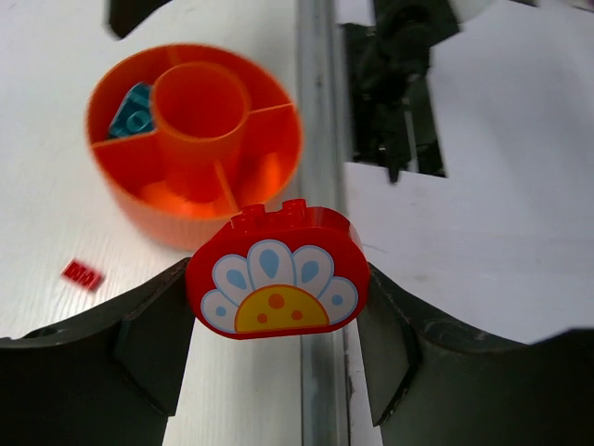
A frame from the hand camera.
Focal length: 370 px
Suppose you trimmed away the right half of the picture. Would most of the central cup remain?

Yes

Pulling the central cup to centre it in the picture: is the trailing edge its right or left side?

Left

